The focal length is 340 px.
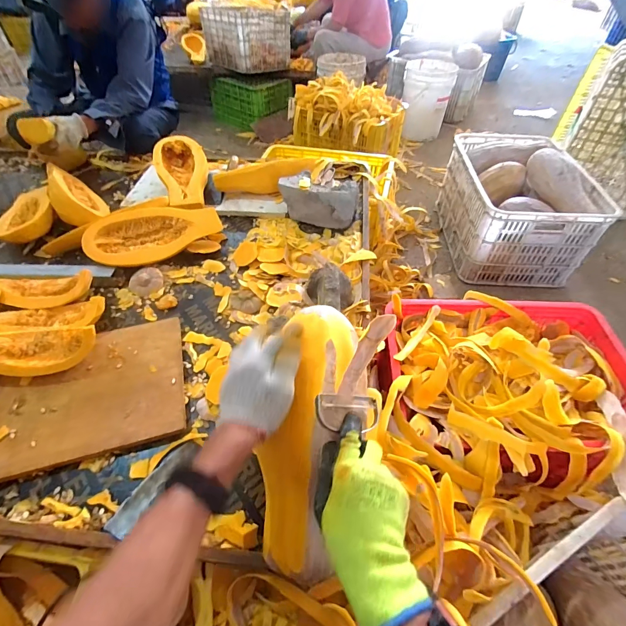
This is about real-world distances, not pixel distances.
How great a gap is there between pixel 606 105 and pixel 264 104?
6.131 ft

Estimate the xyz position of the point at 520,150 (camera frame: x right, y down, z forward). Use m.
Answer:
(0.787, -0.616, 1.276)

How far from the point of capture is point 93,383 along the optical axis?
680mm

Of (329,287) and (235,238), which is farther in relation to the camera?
(235,238)

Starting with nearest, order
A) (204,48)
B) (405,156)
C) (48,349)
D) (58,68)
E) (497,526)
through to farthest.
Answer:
(497,526) → (48,349) → (58,68) → (405,156) → (204,48)

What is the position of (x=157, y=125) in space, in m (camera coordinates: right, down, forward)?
(-0.634, -0.762, 1.373)

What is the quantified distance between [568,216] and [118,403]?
4.354 ft

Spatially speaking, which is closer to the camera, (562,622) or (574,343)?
(562,622)

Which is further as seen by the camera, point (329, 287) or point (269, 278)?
point (269, 278)

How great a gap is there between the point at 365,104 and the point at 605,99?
0.970 meters

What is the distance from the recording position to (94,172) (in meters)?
1.251

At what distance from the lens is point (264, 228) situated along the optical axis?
1019 mm

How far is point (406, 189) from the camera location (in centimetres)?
178.1

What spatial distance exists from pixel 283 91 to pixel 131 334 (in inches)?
86.06

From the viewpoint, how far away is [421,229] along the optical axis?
4.970 ft

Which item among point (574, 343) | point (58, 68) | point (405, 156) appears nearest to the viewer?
point (574, 343)

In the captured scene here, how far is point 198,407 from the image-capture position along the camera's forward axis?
662 millimetres

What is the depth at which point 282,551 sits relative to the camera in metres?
0.427

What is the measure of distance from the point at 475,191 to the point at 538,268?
36.9 cm

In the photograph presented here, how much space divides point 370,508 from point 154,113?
157.8cm

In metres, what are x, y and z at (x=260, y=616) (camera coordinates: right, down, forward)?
(-0.081, 0.466, 0.517)

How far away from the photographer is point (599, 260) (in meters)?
1.382

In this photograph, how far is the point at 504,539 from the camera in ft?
1.889
